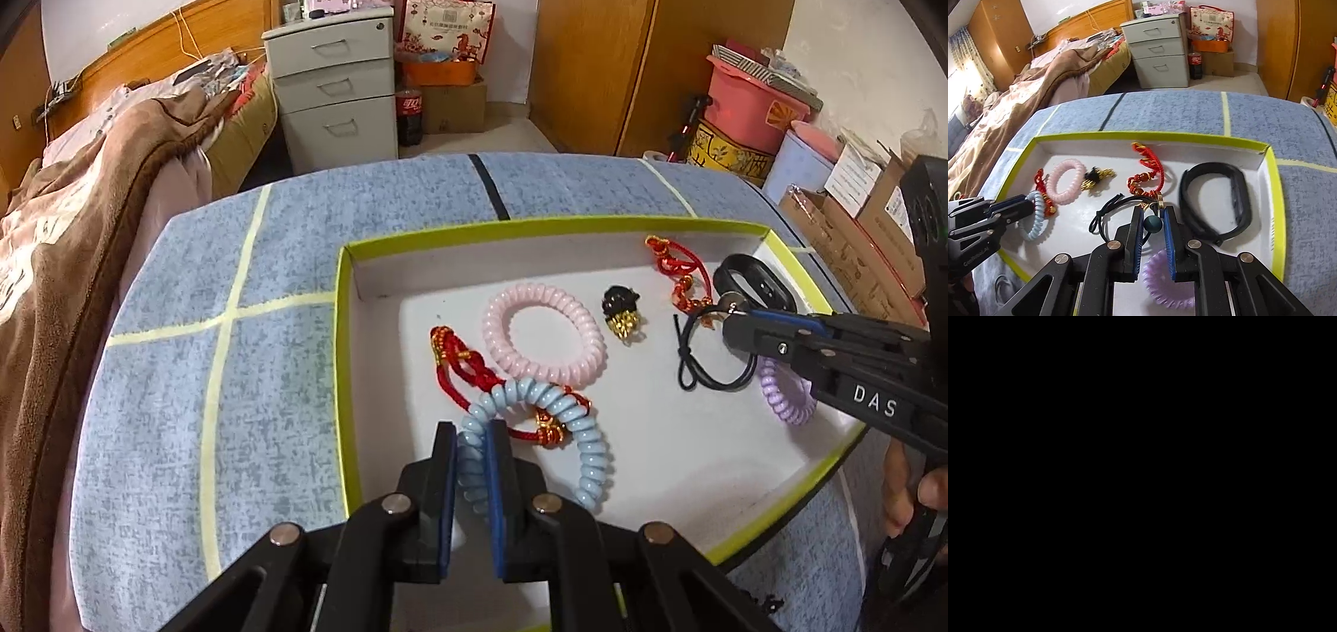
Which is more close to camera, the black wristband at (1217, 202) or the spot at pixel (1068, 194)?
The black wristband at (1217, 202).
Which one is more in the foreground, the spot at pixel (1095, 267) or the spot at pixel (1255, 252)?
The spot at pixel (1095, 267).
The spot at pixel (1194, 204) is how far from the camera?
12.7cm.
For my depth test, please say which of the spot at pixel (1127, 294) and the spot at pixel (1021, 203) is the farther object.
The spot at pixel (1021, 203).
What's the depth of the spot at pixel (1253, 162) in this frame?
12.4cm.
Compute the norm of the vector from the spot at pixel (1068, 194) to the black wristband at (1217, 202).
14.2cm.
